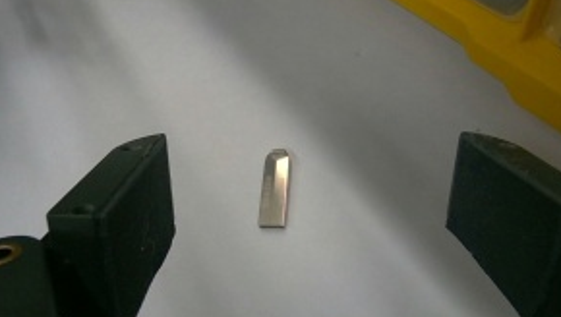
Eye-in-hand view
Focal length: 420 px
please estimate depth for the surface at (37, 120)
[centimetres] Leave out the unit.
26.5
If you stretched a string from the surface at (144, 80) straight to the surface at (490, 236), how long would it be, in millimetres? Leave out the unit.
217
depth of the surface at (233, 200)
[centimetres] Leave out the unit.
19.8
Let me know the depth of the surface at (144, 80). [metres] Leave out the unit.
0.253
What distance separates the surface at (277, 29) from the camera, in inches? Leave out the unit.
9.4
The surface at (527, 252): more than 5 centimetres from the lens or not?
yes
